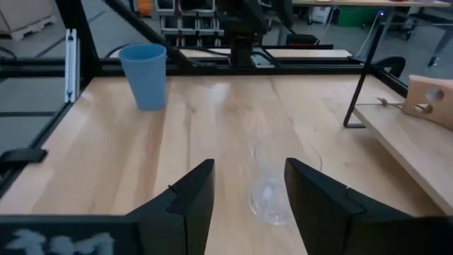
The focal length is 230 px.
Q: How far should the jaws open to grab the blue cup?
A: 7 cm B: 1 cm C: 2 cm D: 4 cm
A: A: 7 cm
